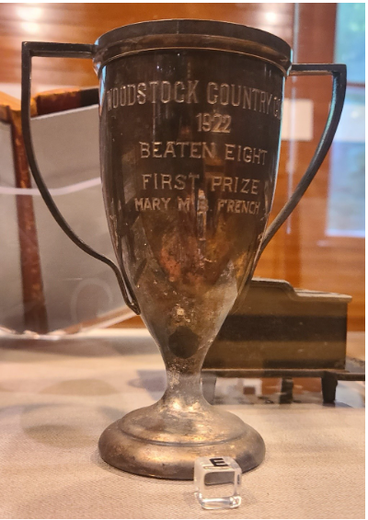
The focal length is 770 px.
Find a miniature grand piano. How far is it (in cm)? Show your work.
Pixel: (283, 339)
Edges: (213, 342), (346, 335)
Size in the image = √((346 - 213)² + (342 - 335)²) = 133 px
Physical size ≈ 6.8 cm
Distance = focal length × physical size / size in the image = 770 × 6.8 / 133 = 39.4 cm
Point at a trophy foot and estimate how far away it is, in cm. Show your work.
Pixel: (178, 440)
Edges: (98, 444), (260, 438)
Size in the image = √((260 - 98)² + (444 - 438)²) = 162 px
Physical size ≈ 6.2 cm
Distance = focal length × physical size / size in the image = 770 × 6.2 / 162 = 29.5 cm
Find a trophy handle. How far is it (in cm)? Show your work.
Pixel: (30, 156)
Edges: (30, 41), (135, 312)
Size in the image = √((135 - 30)² + (312 - 41)²) = 291 px
Physical size ≈ 11.5 cm
Distance = focal length × physical size / size in the image = 770 × 11.5 / 291 = 30.4 cm
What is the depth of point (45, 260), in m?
0.502
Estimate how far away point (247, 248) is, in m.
0.304
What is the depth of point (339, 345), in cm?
40.0
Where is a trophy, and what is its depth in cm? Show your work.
Pixel: (184, 207)
Edges: (177, 476), (188, 19)
Size in the image = √((188 - 177)² + (476 - 19)²) = 457 px
Physical size ≈ 17.3 cm
Distance = focal length × physical size / size in the image = 770 × 17.3 / 457 = 29.1 cm
